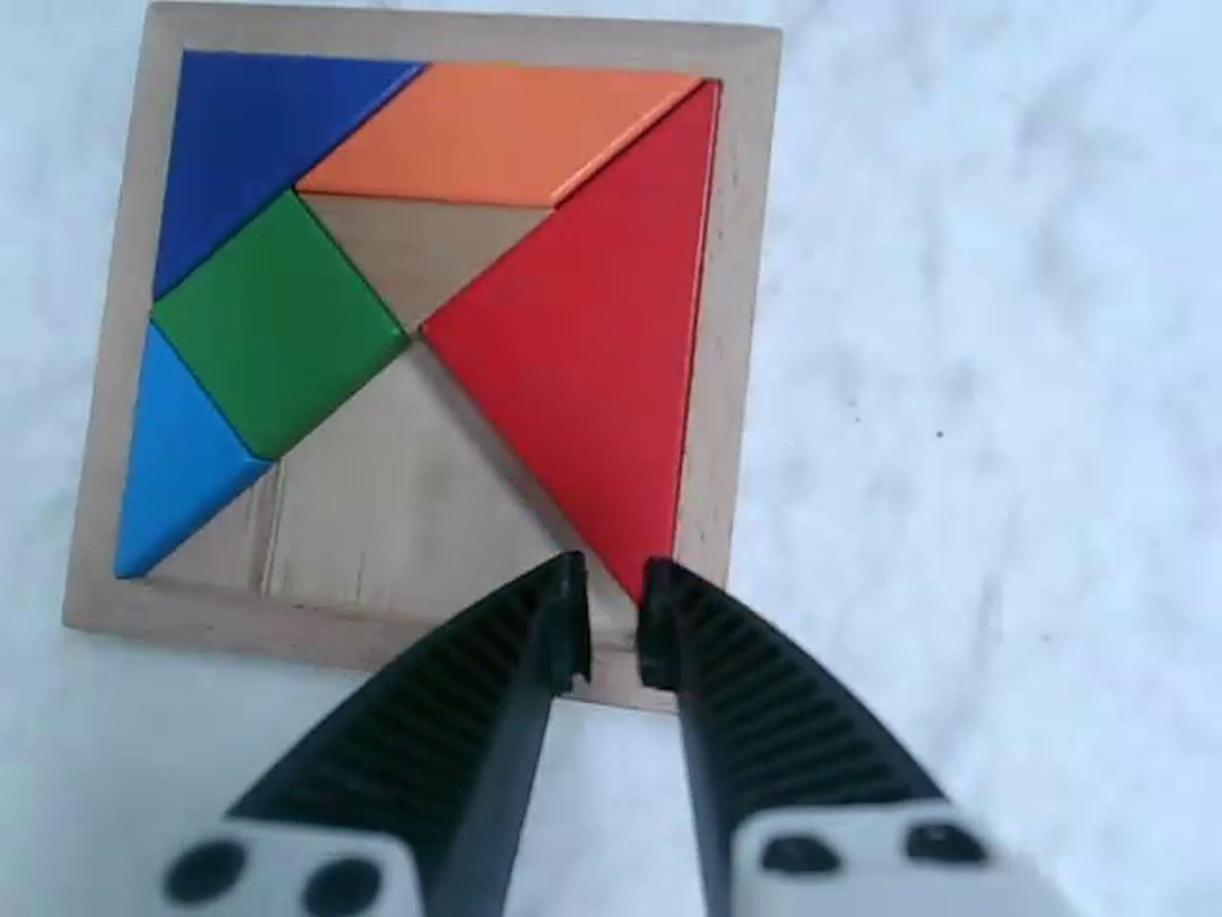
### How wide is the green square at (x=277, y=325) from the gripper's point of view (centimeters)? Format: JSON
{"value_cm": 3.5}

### Depth reading at the red triangle at (x=569, y=339) (centimeters)? Format: JSON
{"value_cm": 15.7}

### How far from the red triangle at (x=569, y=339) is the green square at (x=277, y=325) (centimeters)? Format: JSON
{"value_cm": 5.3}

### How far into the scene is the dark blue triangle at (x=260, y=115), counting from the camera (centimeters)? Format: JSON
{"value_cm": 15.8}

